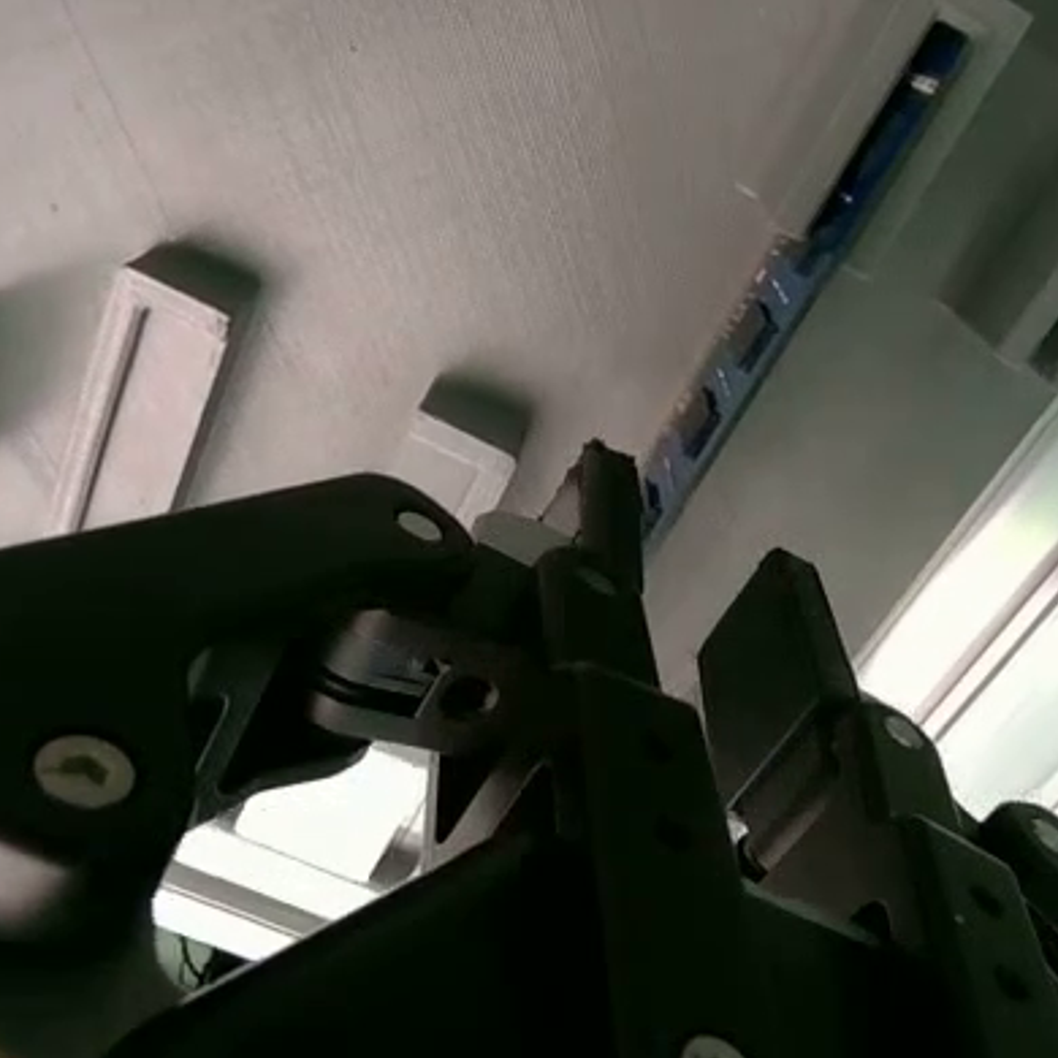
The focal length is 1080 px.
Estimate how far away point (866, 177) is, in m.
0.135
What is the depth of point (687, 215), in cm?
16.0
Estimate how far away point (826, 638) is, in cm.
13.5
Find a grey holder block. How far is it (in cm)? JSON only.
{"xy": [177, 310], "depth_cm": 15.8}
